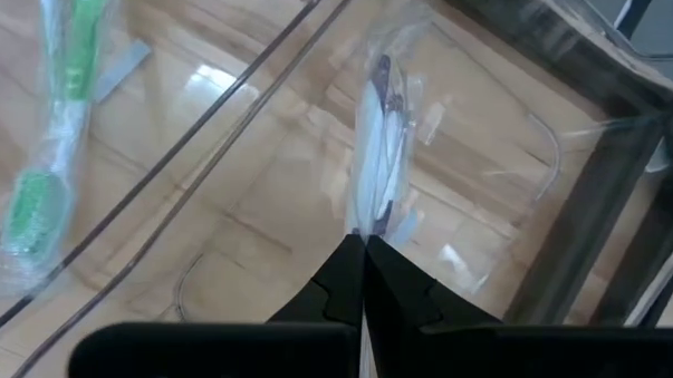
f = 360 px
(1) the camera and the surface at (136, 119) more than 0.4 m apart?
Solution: No
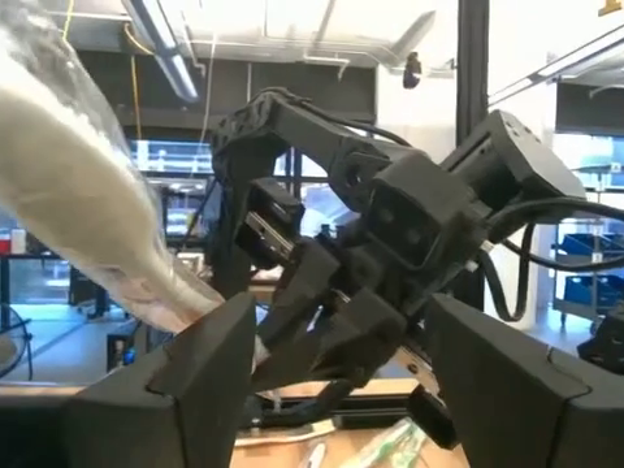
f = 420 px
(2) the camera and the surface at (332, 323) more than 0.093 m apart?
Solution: Yes
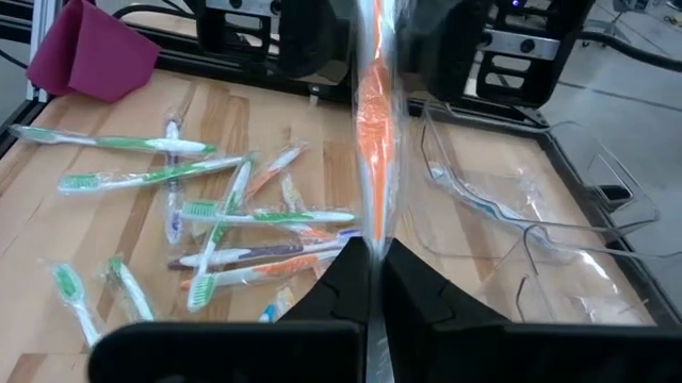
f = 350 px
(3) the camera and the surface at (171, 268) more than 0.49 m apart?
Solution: No
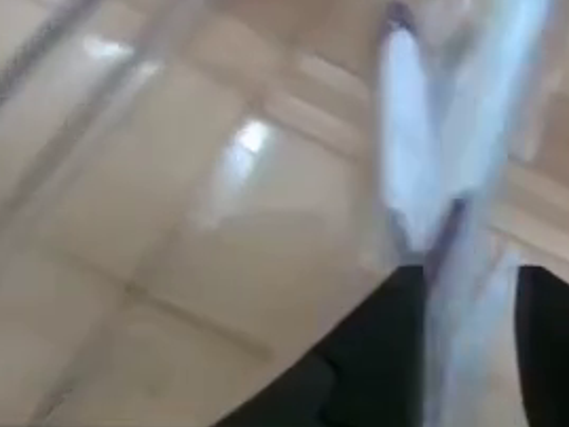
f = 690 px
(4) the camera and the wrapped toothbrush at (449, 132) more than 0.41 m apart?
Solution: No
